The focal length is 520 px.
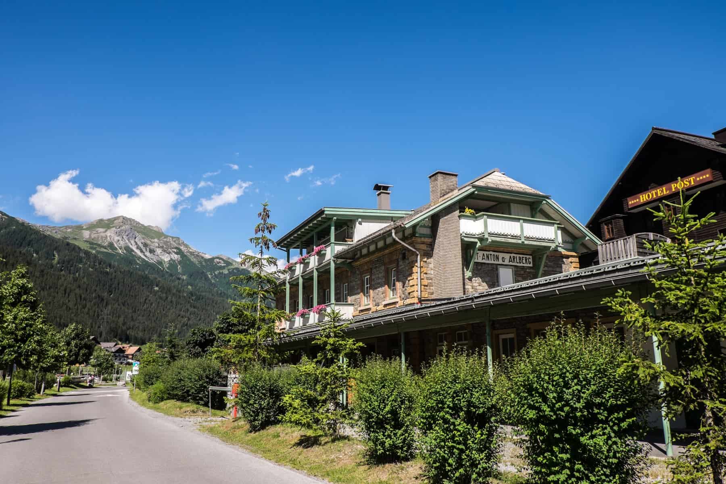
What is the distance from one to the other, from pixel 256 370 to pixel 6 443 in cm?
763

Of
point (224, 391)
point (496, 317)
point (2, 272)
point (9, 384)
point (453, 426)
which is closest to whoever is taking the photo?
point (453, 426)

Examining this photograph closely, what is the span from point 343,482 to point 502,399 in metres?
3.59

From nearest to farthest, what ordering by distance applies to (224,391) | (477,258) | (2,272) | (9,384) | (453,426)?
(453,426), (2,272), (477,258), (224,391), (9,384)

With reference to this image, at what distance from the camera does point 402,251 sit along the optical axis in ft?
75.3

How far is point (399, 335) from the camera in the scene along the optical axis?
21.5m

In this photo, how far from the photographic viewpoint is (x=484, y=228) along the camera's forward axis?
22.1m

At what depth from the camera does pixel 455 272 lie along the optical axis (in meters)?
21.6

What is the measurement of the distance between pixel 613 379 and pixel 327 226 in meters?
24.1

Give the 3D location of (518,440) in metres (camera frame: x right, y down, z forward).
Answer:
(2.25, 2.88, 7.51)

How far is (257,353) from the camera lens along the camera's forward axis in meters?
22.0

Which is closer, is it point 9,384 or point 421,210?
point 421,210

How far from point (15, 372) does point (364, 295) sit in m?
34.3

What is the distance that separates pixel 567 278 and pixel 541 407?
503 cm

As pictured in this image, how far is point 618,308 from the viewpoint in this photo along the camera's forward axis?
5574 millimetres

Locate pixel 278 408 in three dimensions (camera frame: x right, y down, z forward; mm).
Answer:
(-2709, 5373, 16656)

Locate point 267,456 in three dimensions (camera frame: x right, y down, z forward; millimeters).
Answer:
(-2411, 5407, 13016)

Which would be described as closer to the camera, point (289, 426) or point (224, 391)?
point (289, 426)

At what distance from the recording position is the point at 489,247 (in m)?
23.0

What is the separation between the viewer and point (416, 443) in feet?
35.1

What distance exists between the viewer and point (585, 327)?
1578 cm

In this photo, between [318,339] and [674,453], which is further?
[318,339]

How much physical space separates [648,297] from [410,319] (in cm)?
1068
